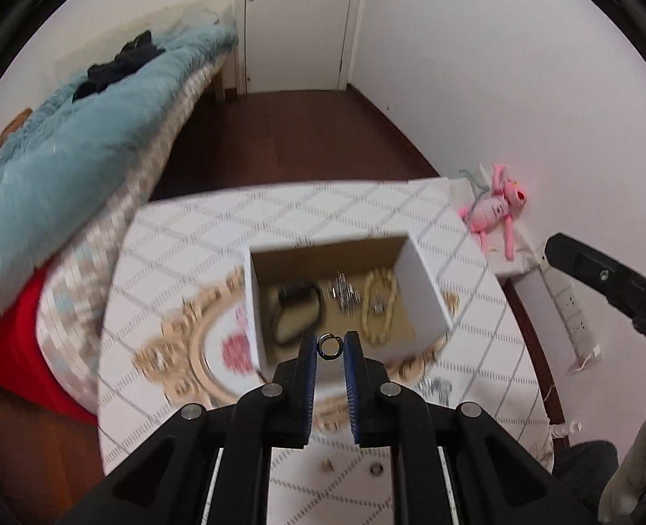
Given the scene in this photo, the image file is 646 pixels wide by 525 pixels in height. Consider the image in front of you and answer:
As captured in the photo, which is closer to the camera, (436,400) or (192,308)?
(436,400)

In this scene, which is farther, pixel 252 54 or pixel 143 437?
pixel 252 54

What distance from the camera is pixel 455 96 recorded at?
0.85 m

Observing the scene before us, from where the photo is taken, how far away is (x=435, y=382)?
0.824ft

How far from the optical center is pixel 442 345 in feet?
0.91

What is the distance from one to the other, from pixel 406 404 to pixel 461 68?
1216 millimetres

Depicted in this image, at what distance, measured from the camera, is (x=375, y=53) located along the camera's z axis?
135.5cm

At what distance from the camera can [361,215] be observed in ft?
1.27

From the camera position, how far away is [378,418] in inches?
2.70

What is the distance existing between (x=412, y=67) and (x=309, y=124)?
2.331 feet

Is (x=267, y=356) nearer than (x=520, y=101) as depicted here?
Yes

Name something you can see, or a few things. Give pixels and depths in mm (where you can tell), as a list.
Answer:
- small ring (329, 346)
- counter (476, 305): 313 mm
- box (425, 296): 257 mm

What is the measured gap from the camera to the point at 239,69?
1.57 metres

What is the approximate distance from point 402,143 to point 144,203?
1.37 m

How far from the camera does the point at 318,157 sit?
1.25m

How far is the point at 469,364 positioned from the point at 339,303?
17.8 cm

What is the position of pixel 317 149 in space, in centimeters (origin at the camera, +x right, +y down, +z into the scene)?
(-3.2, -59.7, 129.7)

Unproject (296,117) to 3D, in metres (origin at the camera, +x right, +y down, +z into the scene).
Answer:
(-0.175, -0.945, 1.524)
